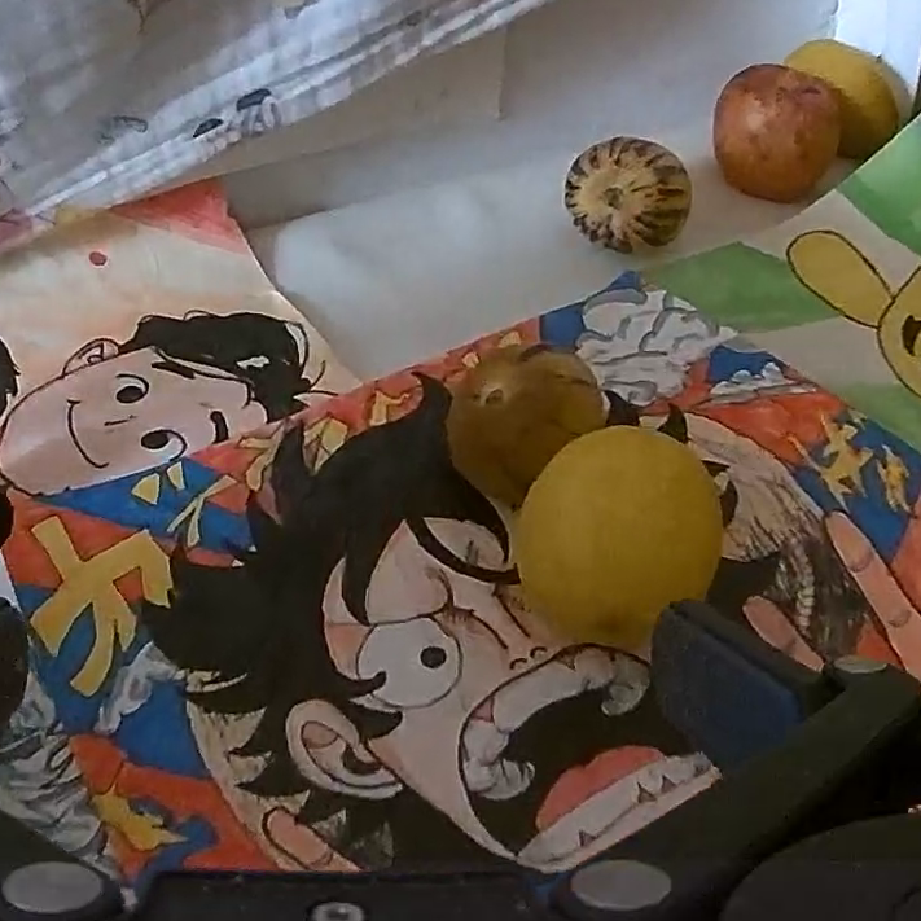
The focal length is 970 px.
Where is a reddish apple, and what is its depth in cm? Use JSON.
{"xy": [776, 130], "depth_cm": 39.5}
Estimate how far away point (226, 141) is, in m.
0.37
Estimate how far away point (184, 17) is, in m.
0.34
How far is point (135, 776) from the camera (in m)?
0.23
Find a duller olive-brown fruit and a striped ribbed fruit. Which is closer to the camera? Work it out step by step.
Duller olive-brown fruit: at (521, 434), depth ≈ 27.5 cm
Striped ribbed fruit: at (627, 194), depth ≈ 36.8 cm
Compare the depths: 27.5 < 36.8
Answer: duller olive-brown fruit
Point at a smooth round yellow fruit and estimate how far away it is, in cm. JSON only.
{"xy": [621, 533], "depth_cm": 23.1}
